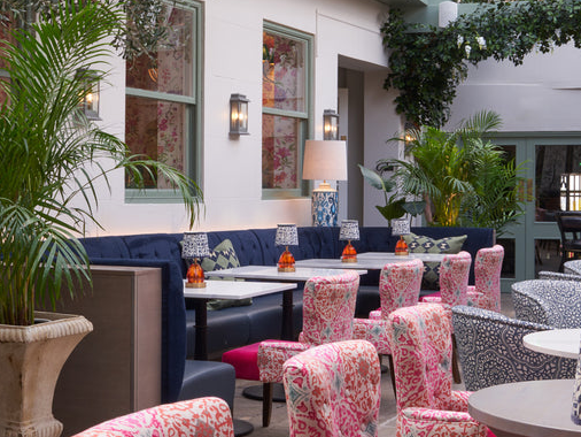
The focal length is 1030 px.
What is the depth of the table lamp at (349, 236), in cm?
745.7
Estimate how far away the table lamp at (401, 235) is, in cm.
923.4
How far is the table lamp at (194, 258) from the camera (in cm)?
557.4
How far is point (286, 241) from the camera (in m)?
6.793
